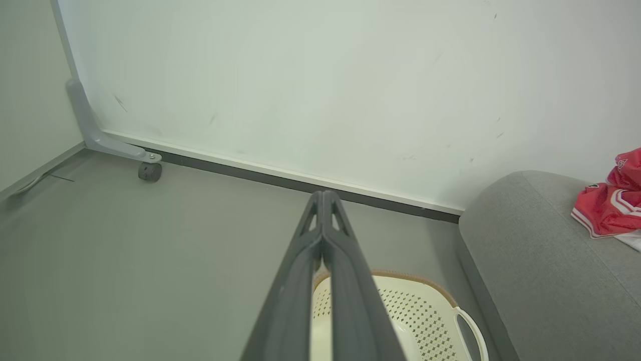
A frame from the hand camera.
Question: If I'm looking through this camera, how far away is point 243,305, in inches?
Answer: 19.8 inches

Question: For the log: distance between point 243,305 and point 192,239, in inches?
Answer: 8.1 inches

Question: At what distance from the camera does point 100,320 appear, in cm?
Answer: 41.6 centimeters

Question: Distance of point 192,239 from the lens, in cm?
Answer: 58.0 centimeters

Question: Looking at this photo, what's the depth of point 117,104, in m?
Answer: 0.636 meters

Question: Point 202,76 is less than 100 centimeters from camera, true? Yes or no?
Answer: Yes

